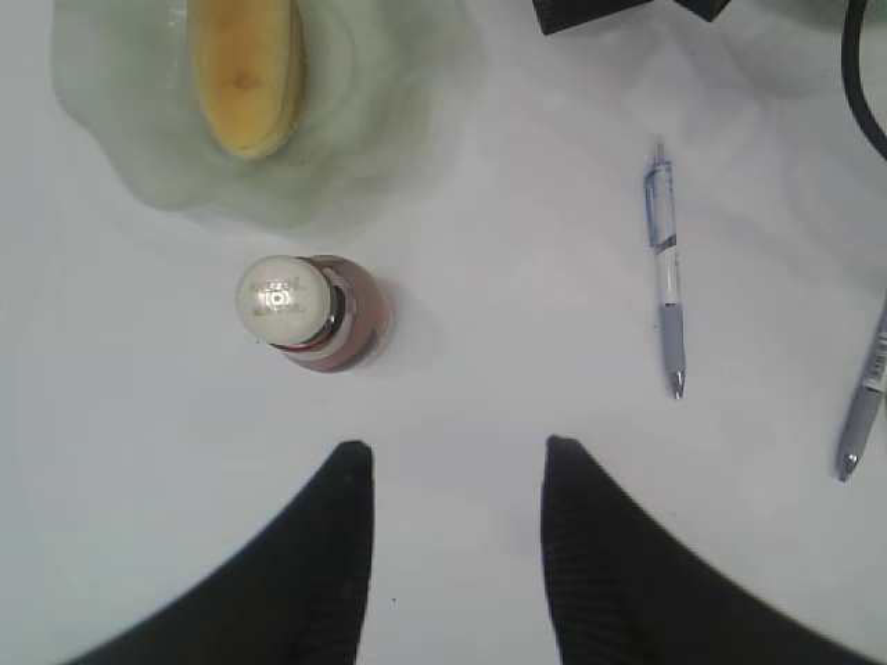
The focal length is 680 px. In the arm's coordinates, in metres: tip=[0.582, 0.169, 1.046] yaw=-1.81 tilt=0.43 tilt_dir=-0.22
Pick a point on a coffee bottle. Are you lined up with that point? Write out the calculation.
Coffee bottle: at (312, 309)
Where the gripper would land: (454, 392)
Error right in the image: about -0.052 m
Error up in the image: about 0.039 m
Image right, in the arm's axes = (cos(yaw), sin(yaw)) = (cos(-1.81), sin(-1.81)) = (-0.237, -0.972)
Image up, in the arm's axes = (-sin(yaw), cos(yaw)) = (0.972, -0.237)
Move = error right * image right + error up * image up = -0.052 * (-0.237, -0.972) + 0.039 * (0.972, -0.237) = (0.050, 0.041) m
New position = tip + move = (0.582, 0.169) + (0.050, 0.041) = (0.632, 0.210) m
Length of the move = sqrt(0.050^2 + 0.041^2) = 0.065 m
Lined up (within 0.02 m)? 0.065 >= 0.02, so no
